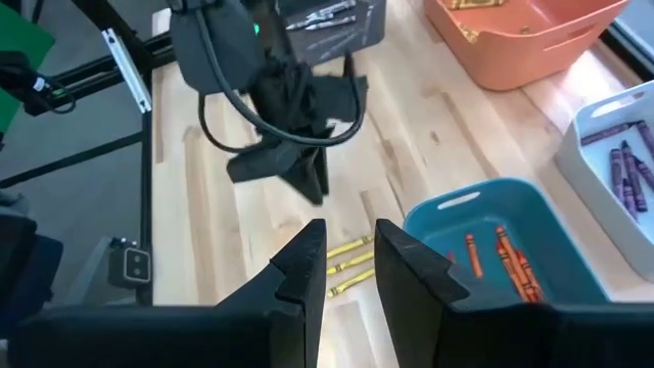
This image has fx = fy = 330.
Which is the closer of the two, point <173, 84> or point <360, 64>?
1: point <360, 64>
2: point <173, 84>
1
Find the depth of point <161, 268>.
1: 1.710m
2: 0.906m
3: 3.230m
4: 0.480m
4
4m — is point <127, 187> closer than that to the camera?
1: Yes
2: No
1
